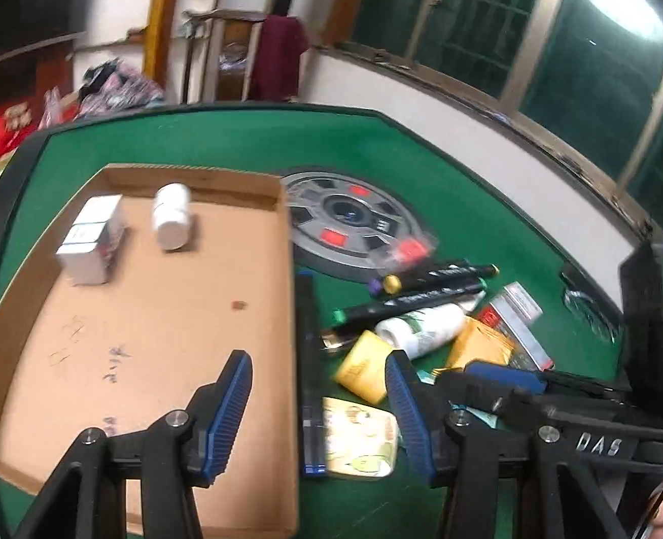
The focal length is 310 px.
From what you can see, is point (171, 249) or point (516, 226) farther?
point (516, 226)

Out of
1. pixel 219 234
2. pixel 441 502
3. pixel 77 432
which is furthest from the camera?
pixel 219 234

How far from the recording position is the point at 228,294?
227mm

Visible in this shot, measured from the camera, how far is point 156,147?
38.2cm

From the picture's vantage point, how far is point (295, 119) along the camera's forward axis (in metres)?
0.597

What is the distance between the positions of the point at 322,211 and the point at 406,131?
20.61 inches

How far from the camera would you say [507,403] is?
0.125m

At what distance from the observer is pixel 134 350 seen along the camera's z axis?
17.0cm

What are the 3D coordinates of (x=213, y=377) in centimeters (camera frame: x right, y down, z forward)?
(-7.3, 6.8, 17.6)

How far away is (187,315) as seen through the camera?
7.96 inches

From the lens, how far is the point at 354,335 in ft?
0.739

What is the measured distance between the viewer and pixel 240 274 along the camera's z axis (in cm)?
24.5

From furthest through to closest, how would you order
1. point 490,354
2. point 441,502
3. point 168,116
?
point 168,116
point 490,354
point 441,502

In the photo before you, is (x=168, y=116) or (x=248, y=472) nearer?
(x=248, y=472)

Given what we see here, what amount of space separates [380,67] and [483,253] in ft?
5.182

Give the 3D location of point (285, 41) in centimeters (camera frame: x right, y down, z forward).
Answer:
(-17.1, -91.2, 98.9)

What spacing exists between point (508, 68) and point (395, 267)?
1461 mm

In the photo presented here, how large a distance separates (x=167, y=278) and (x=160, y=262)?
2.1cm

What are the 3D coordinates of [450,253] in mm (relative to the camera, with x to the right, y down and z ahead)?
(148, -21, 367)

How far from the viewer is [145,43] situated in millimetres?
1298

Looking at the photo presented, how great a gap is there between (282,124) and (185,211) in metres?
0.398

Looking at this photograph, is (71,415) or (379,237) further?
(379,237)

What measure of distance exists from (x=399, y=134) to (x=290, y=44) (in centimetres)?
71.9
